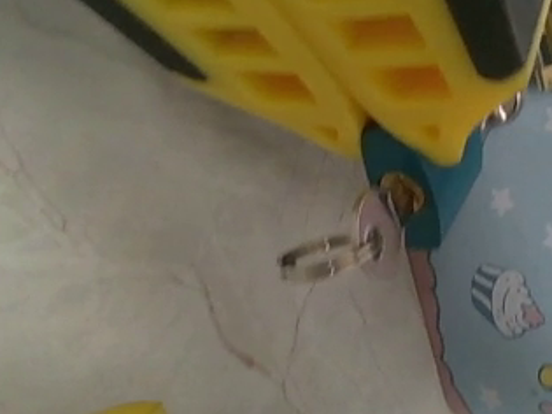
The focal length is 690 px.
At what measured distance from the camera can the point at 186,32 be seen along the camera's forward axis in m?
0.086

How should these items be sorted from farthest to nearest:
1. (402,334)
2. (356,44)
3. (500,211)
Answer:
(402,334), (500,211), (356,44)

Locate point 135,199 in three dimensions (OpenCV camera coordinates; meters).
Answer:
(-0.027, -0.002, 0.141)

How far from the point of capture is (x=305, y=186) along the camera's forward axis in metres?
0.162

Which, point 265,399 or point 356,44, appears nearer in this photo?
point 356,44

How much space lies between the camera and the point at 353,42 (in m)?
0.077

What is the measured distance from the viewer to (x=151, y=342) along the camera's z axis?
0.139 m

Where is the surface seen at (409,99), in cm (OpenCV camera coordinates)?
(1.8, -1.4, 8.9)

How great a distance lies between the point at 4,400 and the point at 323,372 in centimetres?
6.6

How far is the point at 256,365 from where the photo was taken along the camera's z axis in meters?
0.150

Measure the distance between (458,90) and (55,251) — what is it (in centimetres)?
8.3

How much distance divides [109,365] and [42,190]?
0.115 ft

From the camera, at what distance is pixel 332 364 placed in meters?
0.159

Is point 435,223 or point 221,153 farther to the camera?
point 221,153

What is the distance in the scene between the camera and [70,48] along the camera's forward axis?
0.138 meters

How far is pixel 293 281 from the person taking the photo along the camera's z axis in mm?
155

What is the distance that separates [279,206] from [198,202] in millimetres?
20

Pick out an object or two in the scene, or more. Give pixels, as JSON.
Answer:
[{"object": "key", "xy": [370, 227]}, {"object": "thin wire ring", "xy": [321, 260]}]
